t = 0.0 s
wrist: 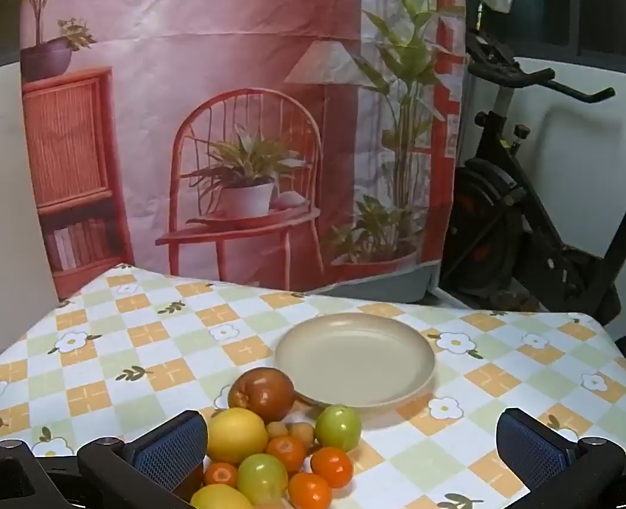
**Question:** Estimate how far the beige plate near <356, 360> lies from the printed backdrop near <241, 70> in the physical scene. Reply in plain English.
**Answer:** Roughly 78 cm.

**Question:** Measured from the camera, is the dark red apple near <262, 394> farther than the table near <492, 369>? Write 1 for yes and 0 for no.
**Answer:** 0

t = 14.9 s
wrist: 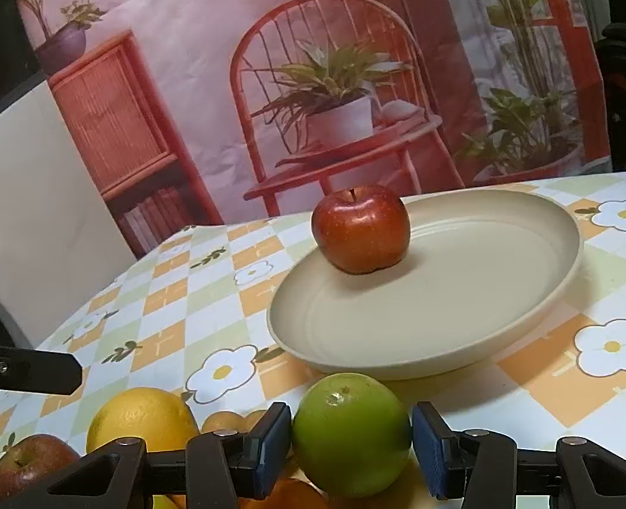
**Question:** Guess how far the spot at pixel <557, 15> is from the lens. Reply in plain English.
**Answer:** Looks like 88 cm.

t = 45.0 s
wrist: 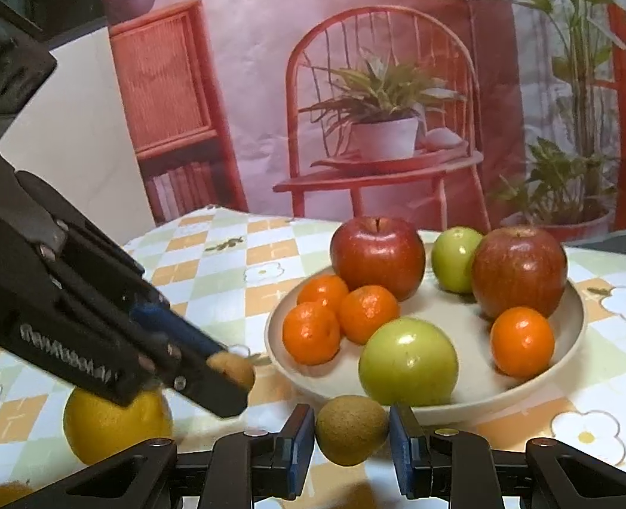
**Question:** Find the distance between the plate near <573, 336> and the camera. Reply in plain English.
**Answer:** About 21 cm.

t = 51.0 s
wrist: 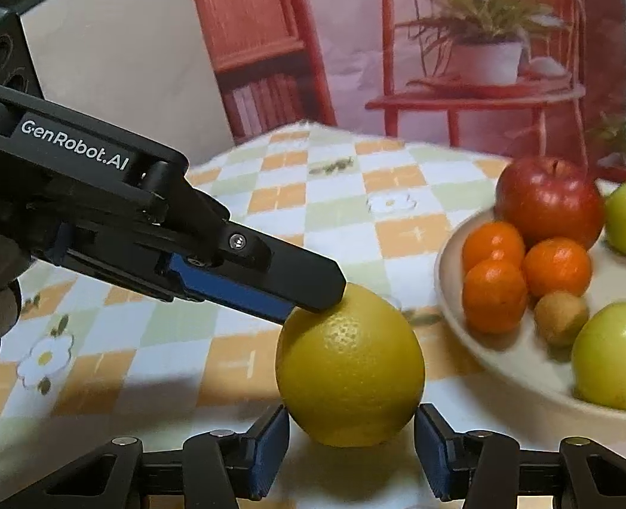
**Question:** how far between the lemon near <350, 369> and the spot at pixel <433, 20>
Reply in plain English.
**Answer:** roughly 80 cm

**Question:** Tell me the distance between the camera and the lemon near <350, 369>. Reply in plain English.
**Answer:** The camera is 13 cm from the lemon near <350, 369>.

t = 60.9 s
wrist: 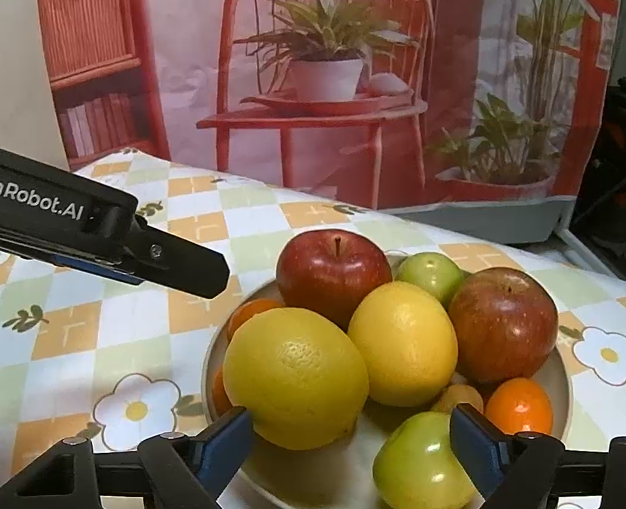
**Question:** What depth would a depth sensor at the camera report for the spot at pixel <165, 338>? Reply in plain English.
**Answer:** That's 28 cm.

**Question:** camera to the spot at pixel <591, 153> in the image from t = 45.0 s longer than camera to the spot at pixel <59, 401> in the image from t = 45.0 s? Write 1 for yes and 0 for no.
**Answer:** 1

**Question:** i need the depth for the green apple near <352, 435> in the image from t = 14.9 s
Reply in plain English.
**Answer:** 12 cm or so.

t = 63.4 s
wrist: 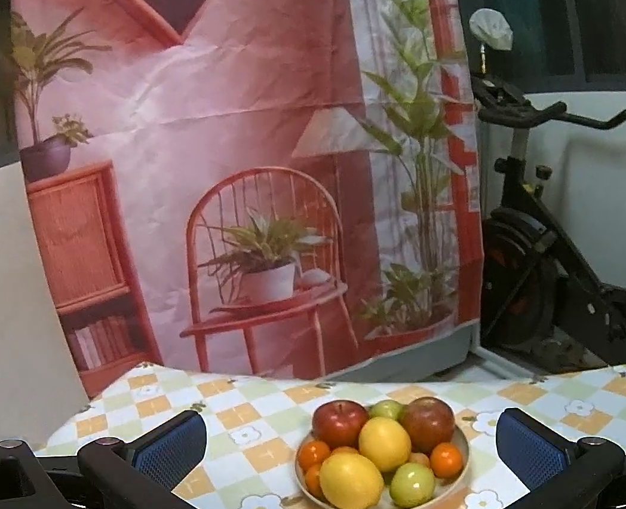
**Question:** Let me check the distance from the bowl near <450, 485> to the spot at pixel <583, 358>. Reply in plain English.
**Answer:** That's roughly 124 cm.

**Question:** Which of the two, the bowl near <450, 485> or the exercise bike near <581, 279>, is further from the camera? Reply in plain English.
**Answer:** The exercise bike lies farther out.

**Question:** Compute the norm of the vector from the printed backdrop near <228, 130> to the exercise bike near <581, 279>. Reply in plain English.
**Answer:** Roughly 97 cm in a straight line.

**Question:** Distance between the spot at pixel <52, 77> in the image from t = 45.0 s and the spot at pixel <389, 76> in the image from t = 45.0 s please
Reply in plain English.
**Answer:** Roughly 95 cm in a straight line.

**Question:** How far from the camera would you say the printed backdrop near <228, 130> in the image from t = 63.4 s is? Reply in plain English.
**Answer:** It's 100 cm away.

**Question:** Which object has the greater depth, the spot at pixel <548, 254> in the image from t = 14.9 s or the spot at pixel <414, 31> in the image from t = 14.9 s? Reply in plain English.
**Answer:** The spot at pixel <414, 31> in the image from t = 14.9 s sits farther back.

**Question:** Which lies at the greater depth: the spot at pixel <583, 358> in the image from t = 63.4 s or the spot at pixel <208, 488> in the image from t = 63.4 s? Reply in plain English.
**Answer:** Farther: the spot at pixel <583, 358> in the image from t = 63.4 s

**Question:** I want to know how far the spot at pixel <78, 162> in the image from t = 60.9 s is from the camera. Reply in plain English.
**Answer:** Roughly 78 cm from the viewpoint.

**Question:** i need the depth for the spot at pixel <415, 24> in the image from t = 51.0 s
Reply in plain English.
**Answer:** Its depth is about 74 cm.

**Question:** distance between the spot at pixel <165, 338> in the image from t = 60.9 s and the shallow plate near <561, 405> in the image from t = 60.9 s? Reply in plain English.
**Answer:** Around 24 cm.

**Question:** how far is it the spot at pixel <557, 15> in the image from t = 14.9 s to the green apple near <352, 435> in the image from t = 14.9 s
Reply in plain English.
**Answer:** Approximately 116 cm.

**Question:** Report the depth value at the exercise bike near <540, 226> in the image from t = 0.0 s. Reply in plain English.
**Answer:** About 126 cm.

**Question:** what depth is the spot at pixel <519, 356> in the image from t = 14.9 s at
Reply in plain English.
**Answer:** Roughly 19 cm.

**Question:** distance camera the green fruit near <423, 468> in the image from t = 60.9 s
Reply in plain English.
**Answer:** 15 cm or so.

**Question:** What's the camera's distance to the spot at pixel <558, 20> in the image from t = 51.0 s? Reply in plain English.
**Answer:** Maybe 69 cm.

